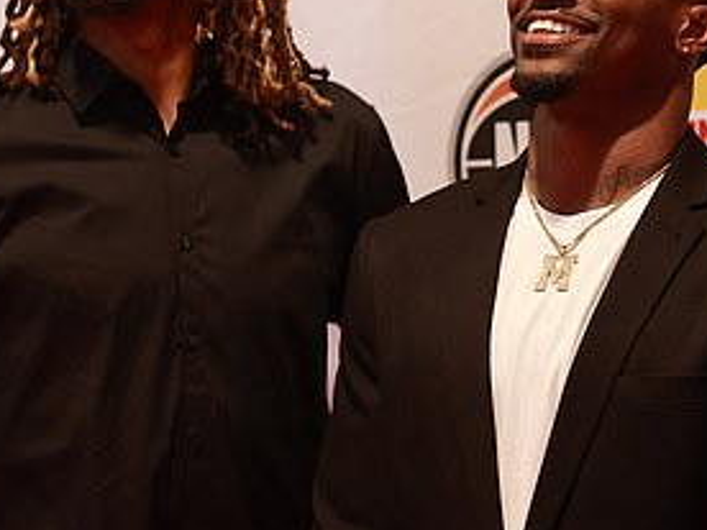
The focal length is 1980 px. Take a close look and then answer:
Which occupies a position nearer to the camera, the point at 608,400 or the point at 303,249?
the point at 608,400

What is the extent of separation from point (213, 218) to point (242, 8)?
0.34 meters

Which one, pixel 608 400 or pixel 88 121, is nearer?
pixel 608 400

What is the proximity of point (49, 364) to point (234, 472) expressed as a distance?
0.28 meters

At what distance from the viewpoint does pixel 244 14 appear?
2.84 metres

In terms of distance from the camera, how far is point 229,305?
2.67 meters

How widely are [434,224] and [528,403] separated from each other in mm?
308

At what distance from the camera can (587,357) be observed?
2337mm

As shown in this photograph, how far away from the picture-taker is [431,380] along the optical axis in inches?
95.3

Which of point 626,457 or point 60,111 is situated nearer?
point 626,457

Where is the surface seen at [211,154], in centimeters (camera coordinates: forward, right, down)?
(275, -19, -15)

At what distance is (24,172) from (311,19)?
87cm

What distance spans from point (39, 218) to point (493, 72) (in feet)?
3.05

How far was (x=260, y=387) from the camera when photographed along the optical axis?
2688 mm

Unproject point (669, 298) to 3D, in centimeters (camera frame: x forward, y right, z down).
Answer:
(235, 38, 4)

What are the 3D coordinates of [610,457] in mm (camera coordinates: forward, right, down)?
(2306, 301, 226)

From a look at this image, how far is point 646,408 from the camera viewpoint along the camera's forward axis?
2.30m

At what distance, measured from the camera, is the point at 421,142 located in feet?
11.1

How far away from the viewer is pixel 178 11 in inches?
113

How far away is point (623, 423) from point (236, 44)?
0.87m

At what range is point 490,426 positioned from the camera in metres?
2.37
